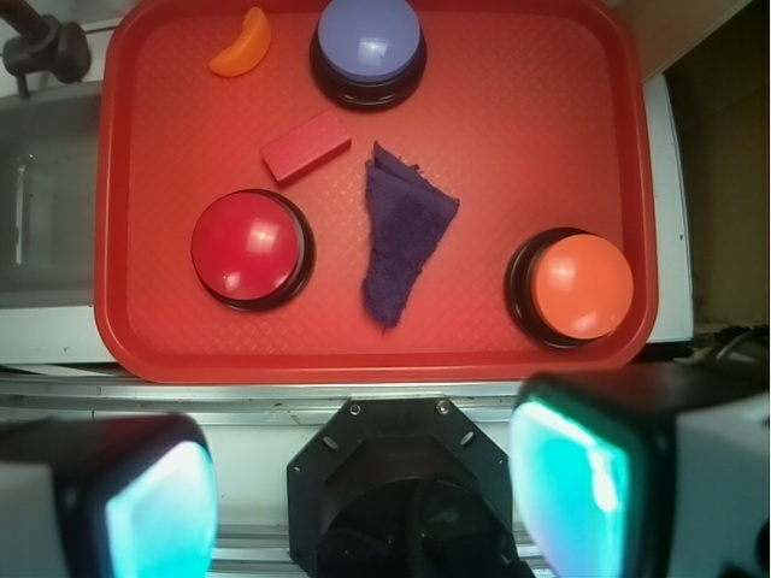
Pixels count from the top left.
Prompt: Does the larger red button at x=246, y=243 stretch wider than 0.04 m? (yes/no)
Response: yes

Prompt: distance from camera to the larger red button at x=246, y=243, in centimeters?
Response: Depth: 25 cm.

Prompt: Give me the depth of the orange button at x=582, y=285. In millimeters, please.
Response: I'd say 255 mm.

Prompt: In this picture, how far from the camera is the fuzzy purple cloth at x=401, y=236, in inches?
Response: The depth is 11 in.

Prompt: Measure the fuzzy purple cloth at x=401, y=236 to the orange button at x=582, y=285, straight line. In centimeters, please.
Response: Estimated: 12 cm.

